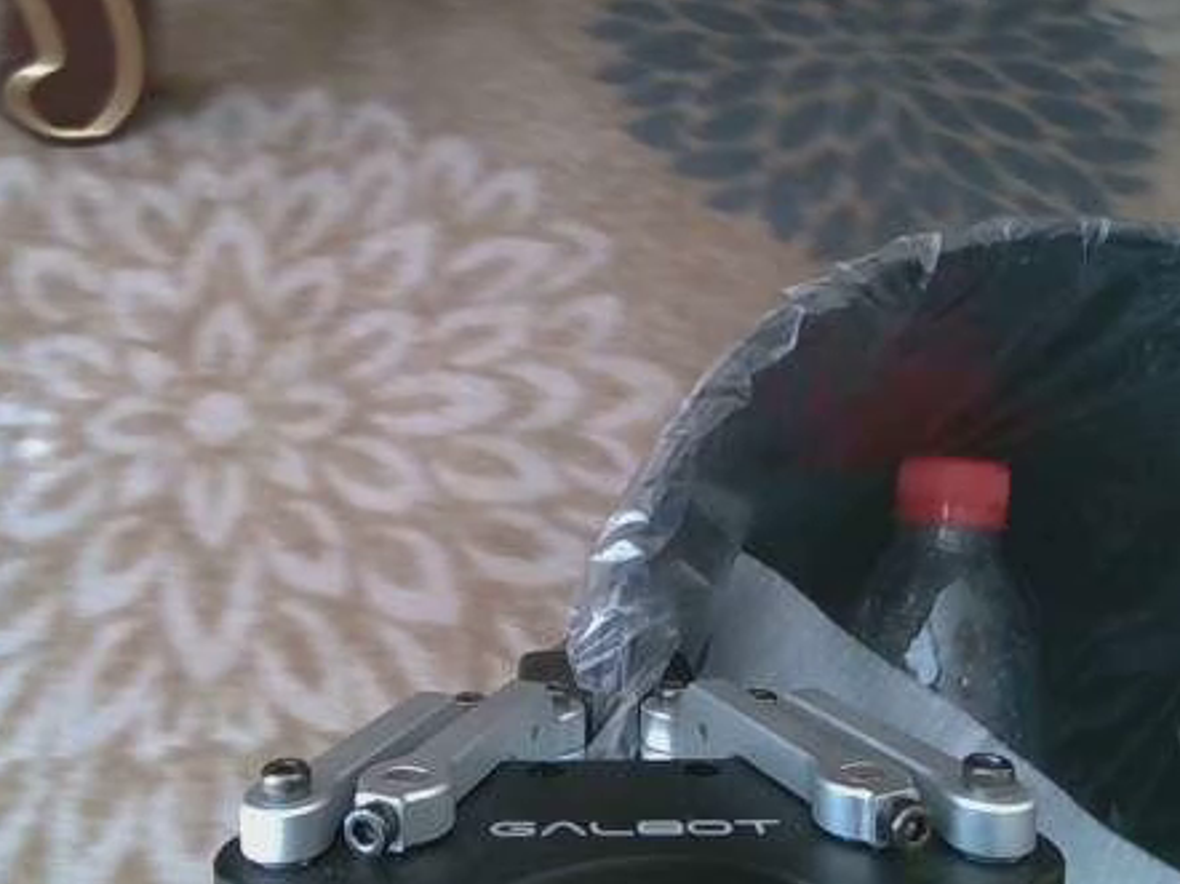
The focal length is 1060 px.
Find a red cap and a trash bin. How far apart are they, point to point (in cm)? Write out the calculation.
Red cap: at (943, 492), depth ≈ 24.6 cm
Trash bin: at (1178, 388), depth ≈ 22.7 cm
Gap across the image ≈ 5.1 cm
Depth gap = 24.6 − 22.7 = 1.9 cm
Distance = √(gap across the image² + depth gap²) = √(5.1² + 1.9²) = 5.4 cm
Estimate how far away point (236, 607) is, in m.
0.474
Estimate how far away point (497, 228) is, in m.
0.590
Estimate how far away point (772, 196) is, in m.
0.617
